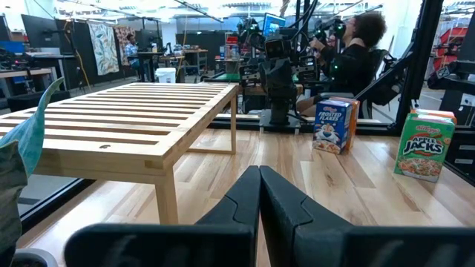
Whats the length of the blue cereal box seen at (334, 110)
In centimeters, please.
Somewhere around 12.8 centimetres.
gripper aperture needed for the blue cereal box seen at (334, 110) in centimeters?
Looks like 8.0 centimetres.
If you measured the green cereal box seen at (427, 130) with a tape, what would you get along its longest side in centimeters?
I'd say 12.6 centimetres.
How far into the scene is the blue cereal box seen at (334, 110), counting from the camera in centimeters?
Close to 57.4 centimetres.
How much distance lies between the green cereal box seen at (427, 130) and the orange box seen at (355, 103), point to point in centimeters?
My estimate is 16.9 centimetres.
